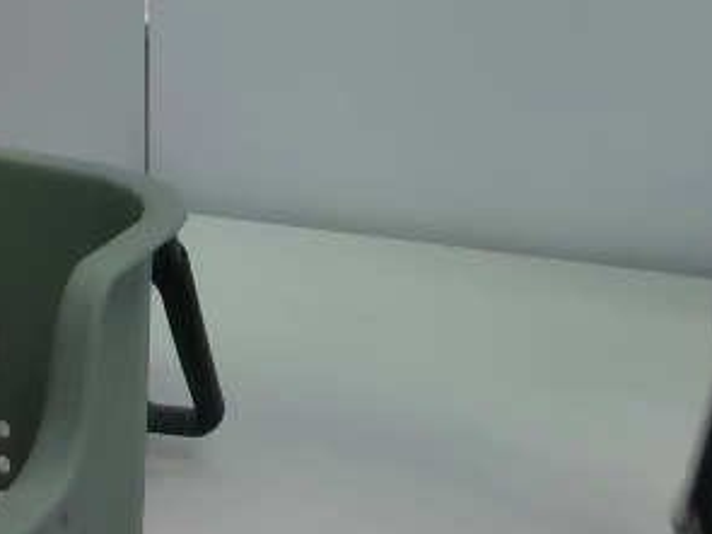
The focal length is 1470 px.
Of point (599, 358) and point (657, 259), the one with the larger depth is point (657, 259).
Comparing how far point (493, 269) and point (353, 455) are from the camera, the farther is point (493, 269).
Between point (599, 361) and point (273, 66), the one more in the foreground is point (599, 361).
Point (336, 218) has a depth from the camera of 0.961 m.
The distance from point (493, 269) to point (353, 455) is 0.271 m.
